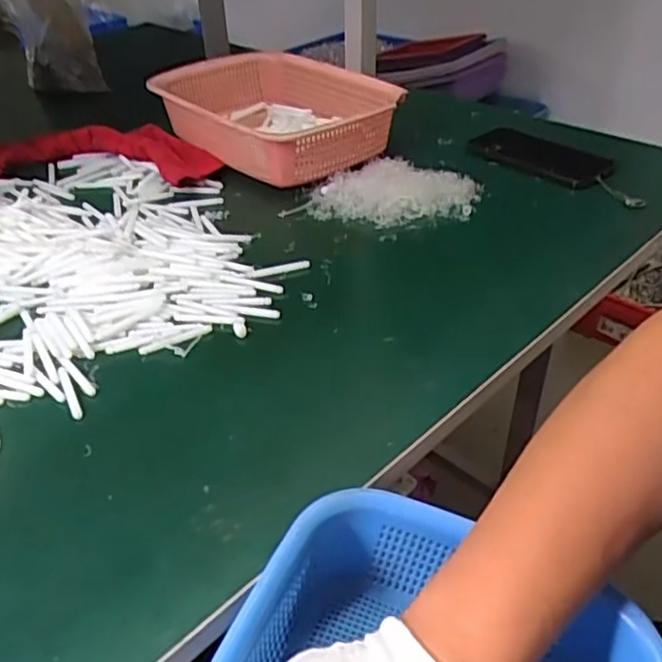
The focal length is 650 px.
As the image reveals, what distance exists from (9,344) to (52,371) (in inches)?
2.21

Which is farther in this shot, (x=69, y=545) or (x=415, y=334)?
(x=415, y=334)

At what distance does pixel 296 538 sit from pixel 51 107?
0.920m

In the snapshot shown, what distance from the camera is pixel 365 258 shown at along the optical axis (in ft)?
1.966

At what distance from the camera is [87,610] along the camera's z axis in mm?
335

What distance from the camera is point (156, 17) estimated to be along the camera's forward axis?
7.524 ft

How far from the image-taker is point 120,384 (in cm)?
47.2

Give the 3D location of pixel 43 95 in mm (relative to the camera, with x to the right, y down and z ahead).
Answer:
(-451, -369, 1013)

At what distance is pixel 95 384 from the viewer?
470 millimetres

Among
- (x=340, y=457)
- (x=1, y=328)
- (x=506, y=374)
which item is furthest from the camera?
(x=1, y=328)

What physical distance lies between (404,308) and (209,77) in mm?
508

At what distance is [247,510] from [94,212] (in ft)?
1.403

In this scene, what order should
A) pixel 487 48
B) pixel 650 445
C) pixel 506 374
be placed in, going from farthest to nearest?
pixel 487 48 → pixel 506 374 → pixel 650 445

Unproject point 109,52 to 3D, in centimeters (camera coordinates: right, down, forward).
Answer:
(-48.1, -60.5, 140.5)

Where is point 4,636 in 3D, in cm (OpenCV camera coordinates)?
(-16.4, 15.3, 32.4)

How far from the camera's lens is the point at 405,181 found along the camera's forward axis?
0.674m

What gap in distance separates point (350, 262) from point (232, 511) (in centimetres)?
28.1

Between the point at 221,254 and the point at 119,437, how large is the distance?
22.2 centimetres

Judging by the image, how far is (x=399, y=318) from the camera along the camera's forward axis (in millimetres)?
520

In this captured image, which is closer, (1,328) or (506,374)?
(506,374)

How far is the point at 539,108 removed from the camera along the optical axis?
68.99 inches

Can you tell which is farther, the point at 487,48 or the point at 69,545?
the point at 487,48

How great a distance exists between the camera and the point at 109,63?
1.415 m
